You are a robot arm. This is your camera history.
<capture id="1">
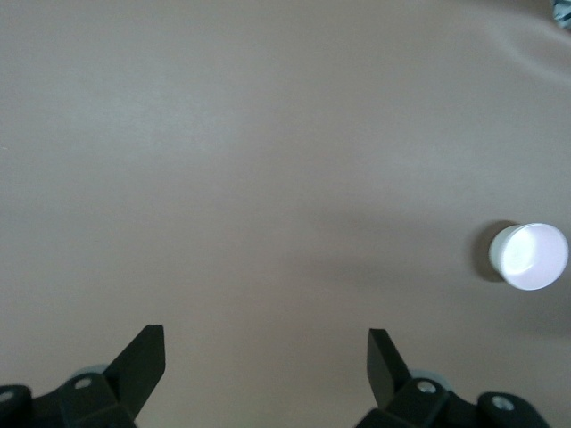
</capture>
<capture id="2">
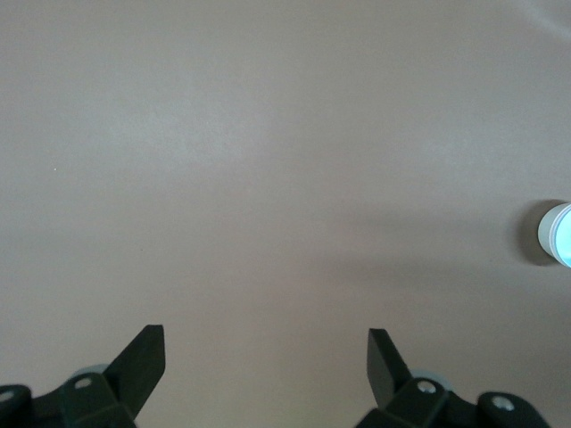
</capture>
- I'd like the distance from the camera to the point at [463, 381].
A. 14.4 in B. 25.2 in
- B
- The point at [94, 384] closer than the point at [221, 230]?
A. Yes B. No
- A
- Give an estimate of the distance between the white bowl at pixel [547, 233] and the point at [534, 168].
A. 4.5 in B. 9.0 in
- A
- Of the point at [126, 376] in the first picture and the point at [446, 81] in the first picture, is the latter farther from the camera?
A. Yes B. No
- A
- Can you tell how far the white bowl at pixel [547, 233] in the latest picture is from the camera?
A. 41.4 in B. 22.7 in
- B
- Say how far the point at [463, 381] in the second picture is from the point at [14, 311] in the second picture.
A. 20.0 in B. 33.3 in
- B
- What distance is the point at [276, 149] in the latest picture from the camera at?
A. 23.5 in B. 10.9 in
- A
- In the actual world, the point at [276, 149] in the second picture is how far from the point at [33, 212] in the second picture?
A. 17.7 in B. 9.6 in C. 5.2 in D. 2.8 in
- A
